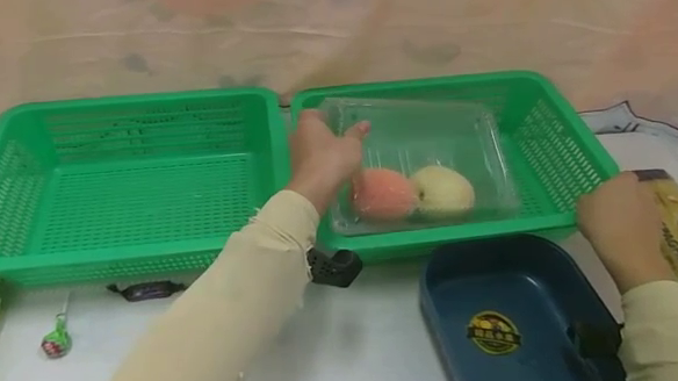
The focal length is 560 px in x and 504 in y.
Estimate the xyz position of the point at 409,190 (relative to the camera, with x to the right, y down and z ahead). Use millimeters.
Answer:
(78, -1, 632)

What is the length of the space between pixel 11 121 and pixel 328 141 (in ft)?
1.351

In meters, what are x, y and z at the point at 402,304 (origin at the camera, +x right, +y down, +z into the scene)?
(0.068, 0.135, 0.633)

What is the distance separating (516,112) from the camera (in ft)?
2.538

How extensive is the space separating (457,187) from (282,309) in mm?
266

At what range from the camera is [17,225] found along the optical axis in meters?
0.646

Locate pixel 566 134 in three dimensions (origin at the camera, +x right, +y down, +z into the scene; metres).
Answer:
(0.281, -0.077, 0.696)

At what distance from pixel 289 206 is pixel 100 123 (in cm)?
38.3

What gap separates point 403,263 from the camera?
2.138ft

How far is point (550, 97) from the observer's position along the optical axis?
28.07 inches

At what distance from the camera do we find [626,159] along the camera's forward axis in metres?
0.809

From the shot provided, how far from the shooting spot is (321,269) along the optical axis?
474mm

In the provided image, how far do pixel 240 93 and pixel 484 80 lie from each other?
1.042ft

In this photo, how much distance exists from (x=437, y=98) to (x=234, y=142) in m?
0.282

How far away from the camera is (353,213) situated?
56.9cm

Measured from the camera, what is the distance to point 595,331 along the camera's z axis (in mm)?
596

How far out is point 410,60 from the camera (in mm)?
715
